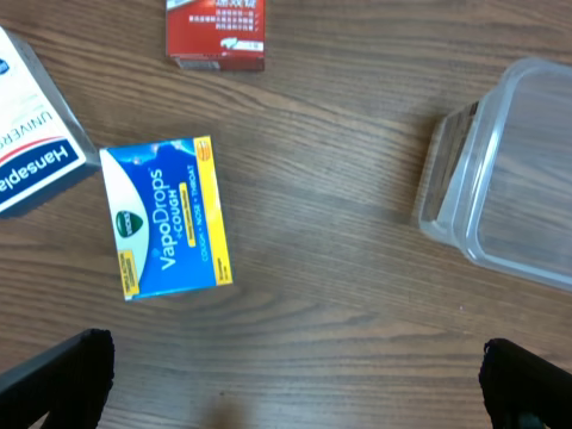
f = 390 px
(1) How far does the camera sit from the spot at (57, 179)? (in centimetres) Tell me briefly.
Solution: Looking through the camera, the spot at (57, 179) is about 27.5 centimetres away.
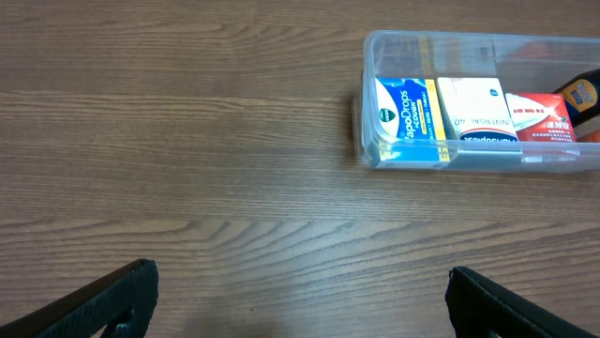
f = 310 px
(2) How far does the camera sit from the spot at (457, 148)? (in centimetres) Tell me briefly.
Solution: Looking through the camera, the spot at (457, 148) is about 32.3 centimetres away.
